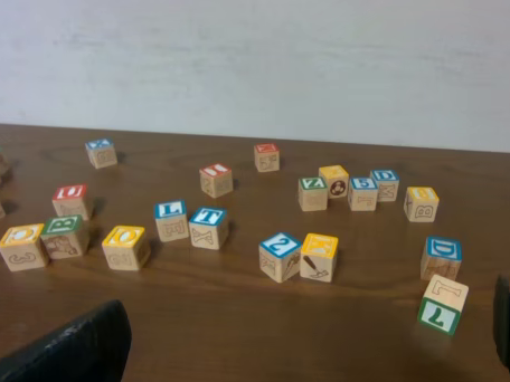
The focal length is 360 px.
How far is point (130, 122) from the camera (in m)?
0.624
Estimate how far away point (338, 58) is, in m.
0.543
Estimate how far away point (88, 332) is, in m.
0.077
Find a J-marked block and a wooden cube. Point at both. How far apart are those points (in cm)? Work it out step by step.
J-marked block: pixel (126, 246), depth ≈ 32.4 cm
Wooden cube: pixel (444, 295), depth ≈ 28.7 cm
Difference across the image ≈ 27.3 cm
Depth difference = 32.4 − 28.7 = 3.7 cm
Straight-line distance = √(difference across the image² + depth difference²) = √(27.3² + 3.7²) = 27.5 cm
